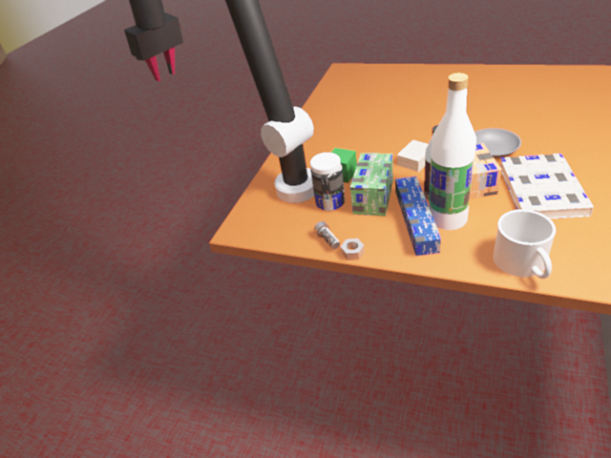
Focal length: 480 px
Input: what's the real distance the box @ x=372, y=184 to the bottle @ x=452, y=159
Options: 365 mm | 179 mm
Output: 179 mm
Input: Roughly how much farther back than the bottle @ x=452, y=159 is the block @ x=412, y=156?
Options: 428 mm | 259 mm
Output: 259 mm
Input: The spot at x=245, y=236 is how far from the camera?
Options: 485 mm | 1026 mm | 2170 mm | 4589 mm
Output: 1026 mm
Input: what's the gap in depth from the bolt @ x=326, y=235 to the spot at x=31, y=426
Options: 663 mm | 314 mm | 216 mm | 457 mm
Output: 663 mm
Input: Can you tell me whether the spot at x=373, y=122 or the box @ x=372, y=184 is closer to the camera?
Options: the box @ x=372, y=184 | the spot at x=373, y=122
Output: the box @ x=372, y=184
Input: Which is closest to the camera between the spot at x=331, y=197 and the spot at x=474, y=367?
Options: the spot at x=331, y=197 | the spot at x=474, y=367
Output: the spot at x=331, y=197
